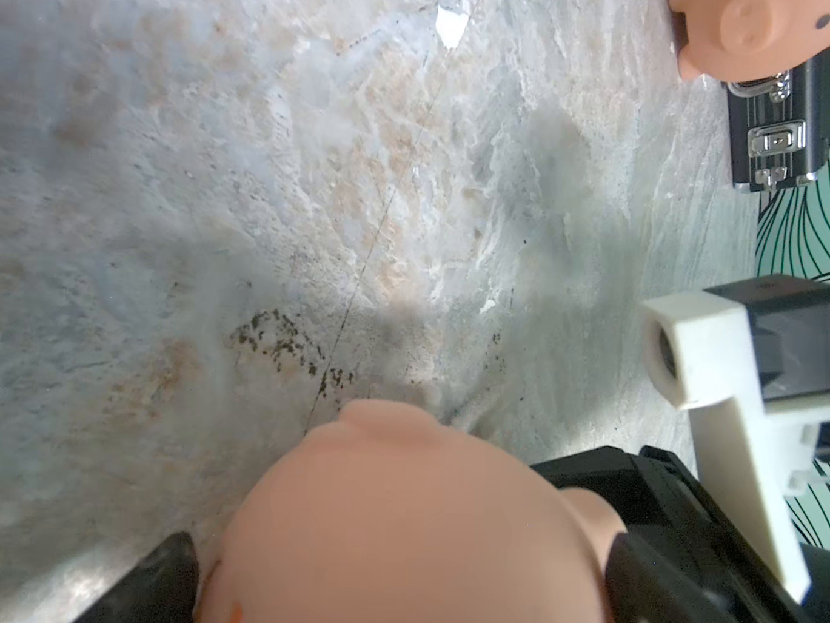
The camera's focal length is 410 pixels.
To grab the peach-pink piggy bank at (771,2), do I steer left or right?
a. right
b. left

a.

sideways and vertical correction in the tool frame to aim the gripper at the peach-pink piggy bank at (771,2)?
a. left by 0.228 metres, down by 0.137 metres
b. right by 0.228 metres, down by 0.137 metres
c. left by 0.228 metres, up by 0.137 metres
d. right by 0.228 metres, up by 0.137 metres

d.

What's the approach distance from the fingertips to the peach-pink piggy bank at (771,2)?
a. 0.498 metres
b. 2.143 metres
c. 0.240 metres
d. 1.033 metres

c.

